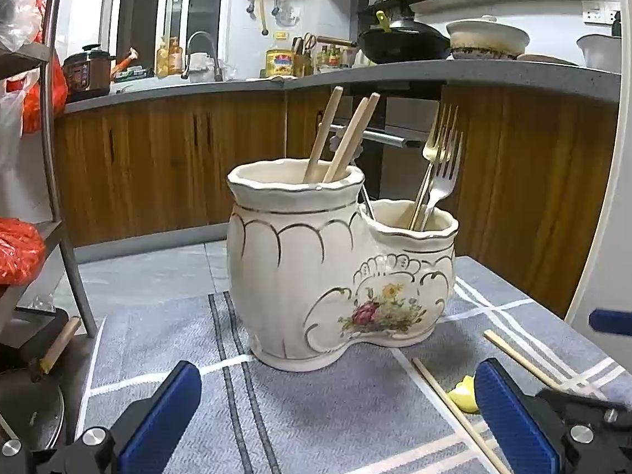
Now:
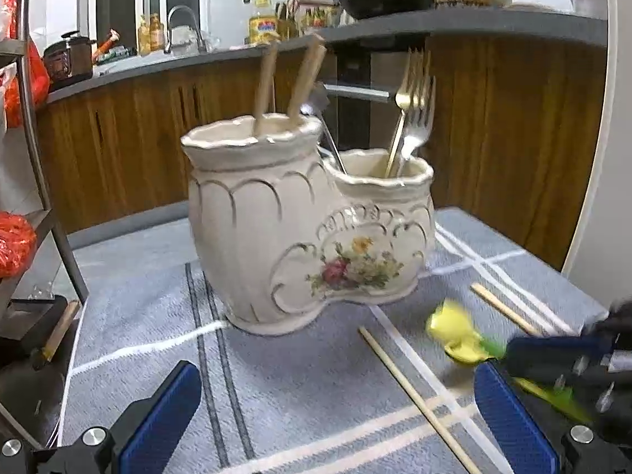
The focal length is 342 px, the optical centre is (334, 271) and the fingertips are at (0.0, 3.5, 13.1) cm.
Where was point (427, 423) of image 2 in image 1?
[447, 458]
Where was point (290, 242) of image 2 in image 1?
[329, 286]
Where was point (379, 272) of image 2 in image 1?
[404, 317]
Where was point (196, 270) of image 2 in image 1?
[220, 303]
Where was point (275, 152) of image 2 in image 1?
[323, 200]
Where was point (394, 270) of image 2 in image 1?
[417, 316]
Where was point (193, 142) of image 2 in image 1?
[241, 181]
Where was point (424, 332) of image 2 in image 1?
[441, 375]
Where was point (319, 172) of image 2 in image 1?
[357, 220]
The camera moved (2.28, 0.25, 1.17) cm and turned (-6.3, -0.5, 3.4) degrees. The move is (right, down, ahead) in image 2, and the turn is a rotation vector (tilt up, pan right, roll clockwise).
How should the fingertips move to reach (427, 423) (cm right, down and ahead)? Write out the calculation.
In image 1: (447, 458)
Lens distortion: too large to triangulate
Depth by eye ≈ 17.0 cm
Right of the camera ≈ 5.1 cm
Down from the camera ≈ 8.4 cm
From the fingertips = (right, down, depth) - fingertips = (5.1, 8.4, 17.0) - (0.0, 3.5, 13.1) = (5.1, 4.9, 3.9) cm
Between the fingers? no
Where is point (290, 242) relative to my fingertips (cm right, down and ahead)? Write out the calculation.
In image 1: (329, 286)
Lens distortion: small
Corrected for the turn = (329, 286) rotated by (6.3, 0.5, -3.4) degrees = (332, 249)
Shift in x = 332 - 290 = 42 px
Pixels from centre = 332 - 334 = -2 px
Depth = (focal length * move right - pixels from centre * move ahead) / shift = (342 * 2.28 - (-2) * 1.17) / 42 = (779.76 - (-2.34)) / 42 = 782.1 / 42 = 18.6 cm
Right of the camera = (x - centre x) * depth / focal length = (290 - 334) * 18.6 / 342 = -2.4 cm
Down from the camera = (y - centre y) * depth / focal length = (242 - 271) * 18.6 / 342 = -1.6 cm
From the fingertips = (right, down, depth) - fingertips = (-2.4, -1.6, 18.6) - (0.0, 3.5, 13.1) = (-2.4, -5.1, 5.5) cm
Between the fingers? no
